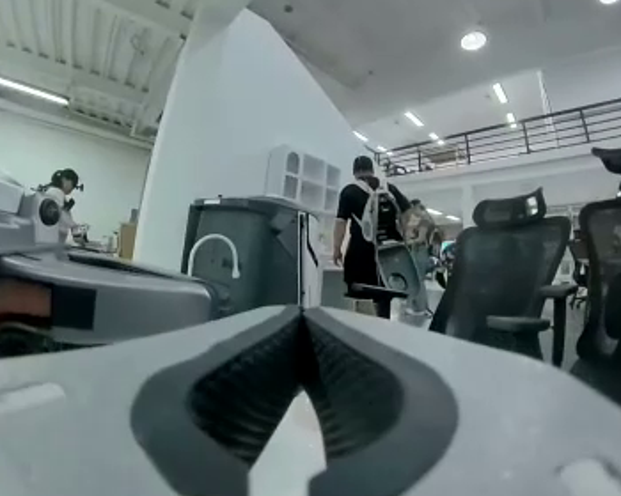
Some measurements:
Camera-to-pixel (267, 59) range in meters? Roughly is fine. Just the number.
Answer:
2.7
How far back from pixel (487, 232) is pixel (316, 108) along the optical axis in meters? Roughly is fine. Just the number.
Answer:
2.2
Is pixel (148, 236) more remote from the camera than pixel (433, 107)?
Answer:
No.
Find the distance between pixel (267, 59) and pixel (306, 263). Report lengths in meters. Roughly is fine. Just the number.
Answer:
2.6
